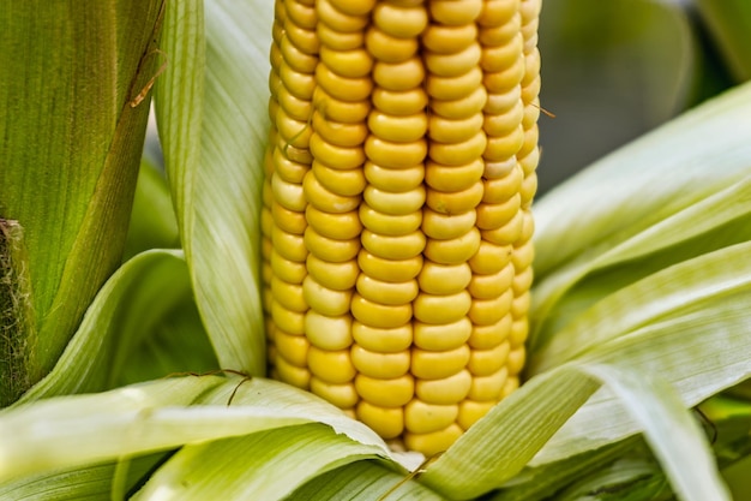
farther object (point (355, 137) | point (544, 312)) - point (544, 312)
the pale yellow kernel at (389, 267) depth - 8.7 in
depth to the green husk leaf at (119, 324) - 9.4 in
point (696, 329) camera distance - 8.7 in
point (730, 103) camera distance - 10.8 in
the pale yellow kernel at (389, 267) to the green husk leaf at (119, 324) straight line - 2.0 in
